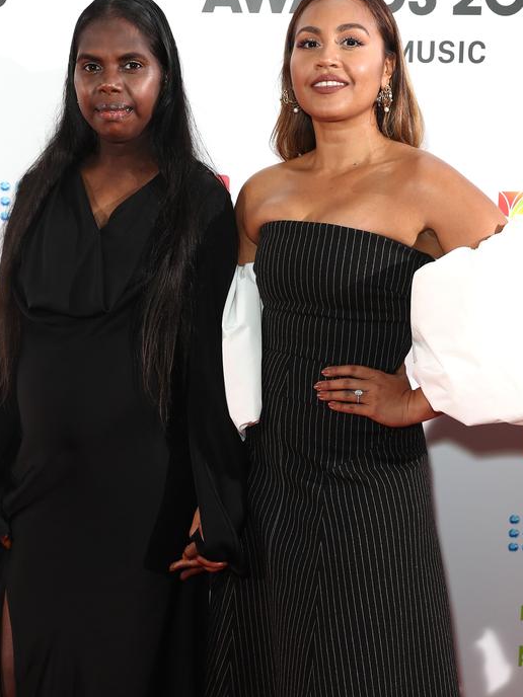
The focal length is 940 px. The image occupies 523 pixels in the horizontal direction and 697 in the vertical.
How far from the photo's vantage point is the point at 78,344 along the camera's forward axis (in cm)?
169

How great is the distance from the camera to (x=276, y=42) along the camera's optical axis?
222 centimetres

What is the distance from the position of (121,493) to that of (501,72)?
1318 millimetres

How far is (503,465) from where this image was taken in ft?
7.73

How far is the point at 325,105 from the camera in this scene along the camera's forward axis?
1.71m

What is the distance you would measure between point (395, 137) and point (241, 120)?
0.54 meters

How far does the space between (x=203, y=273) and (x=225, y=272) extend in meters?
0.06

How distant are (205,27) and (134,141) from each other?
56 centimetres

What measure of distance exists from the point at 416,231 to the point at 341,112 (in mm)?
258

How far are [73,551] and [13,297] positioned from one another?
0.49 m

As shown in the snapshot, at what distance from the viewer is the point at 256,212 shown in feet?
6.06

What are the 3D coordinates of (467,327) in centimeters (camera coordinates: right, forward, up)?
(35, 160, 3)

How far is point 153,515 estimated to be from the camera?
5.70 feet

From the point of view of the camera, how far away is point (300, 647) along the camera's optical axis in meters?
1.69

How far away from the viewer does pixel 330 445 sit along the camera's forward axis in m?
1.70

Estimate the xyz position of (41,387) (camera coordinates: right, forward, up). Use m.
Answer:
(-0.40, 1.71, -0.07)

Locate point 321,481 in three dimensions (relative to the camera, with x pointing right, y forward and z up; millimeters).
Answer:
(108, 1685, -239)

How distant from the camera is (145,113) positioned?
1720 mm
